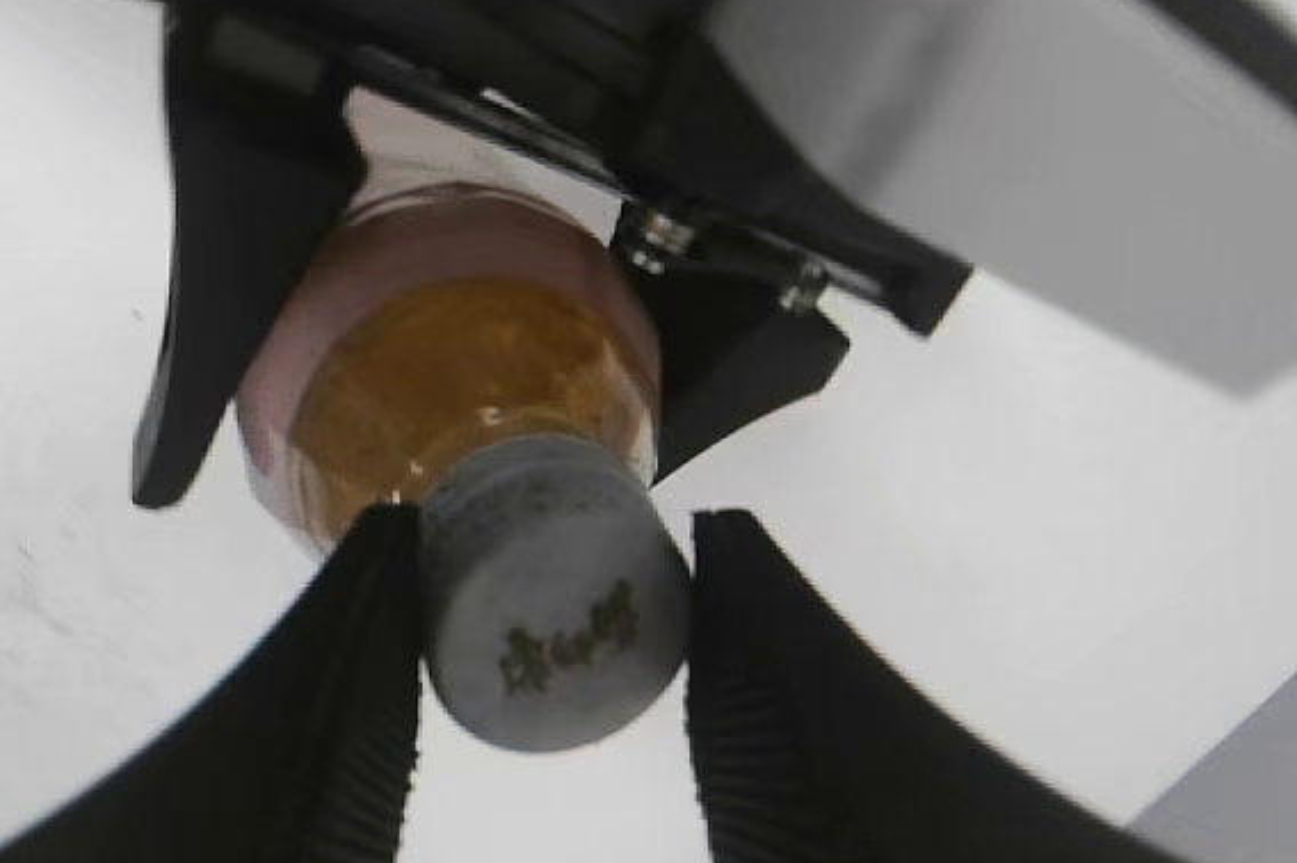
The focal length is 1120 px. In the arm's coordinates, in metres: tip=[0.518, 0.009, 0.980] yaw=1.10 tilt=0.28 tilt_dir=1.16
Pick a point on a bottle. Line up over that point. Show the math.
Bottle: pixel (457, 364)
Where the gripper would land: (561, 602)
Gap right in the image ~ -0.006 m
Gap up in the image ~ 0.021 m
Image right, in the arm's axes = (cos(yaw), sin(yaw)) = (cos(1.10), sin(1.10)) = (0.454, 0.891)
Image up, in the arm's axes = (-sin(yaw), cos(yaw)) = (-0.891, 0.454)
Move = gap right * image right + gap up * image up = -0.006 * (0.454, 0.891) + 0.021 * (-0.891, 0.454) = (-0.021, 0.004) m
New position = tip + move = (0.518, 0.009) + (-0.021, 0.004) = (0.497, 0.013) m
Distance to move = sqrt((-0.021)**2 + 0.004**2) = 0.021 m
Lined up before the move (within 0.02 m)? 0.021 >= 0.02, so no
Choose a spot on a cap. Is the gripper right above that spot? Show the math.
Cap: pixel (558, 597)
Where the gripper would land: (561, 602)
Gap right in the image ~ -0.004 m
Gap up in the image ~ 0.010 m
Image right, in the arm's axes = (cos(yaw), sin(yaw)) = (cos(1.10), sin(1.10)) = (0.454, 0.891)
Image up, in the arm's axes = (-sin(yaw), cos(yaw)) = (-0.891, 0.454)
Move = gap right * image right + gap up * image up = -0.004 * (0.454, 0.891) + 0.010 * (-0.891, 0.454) = (-0.011, 0.001) m
New position = tip + move = (0.518, 0.009) + (-0.011, 0.001) = (0.507, 0.010) m
Distance to move = sqrt((-0.011)**2 + 0.001**2) = 0.011 m
Lined up (within 0.02 m)? 0.011 < 0.02, so yes
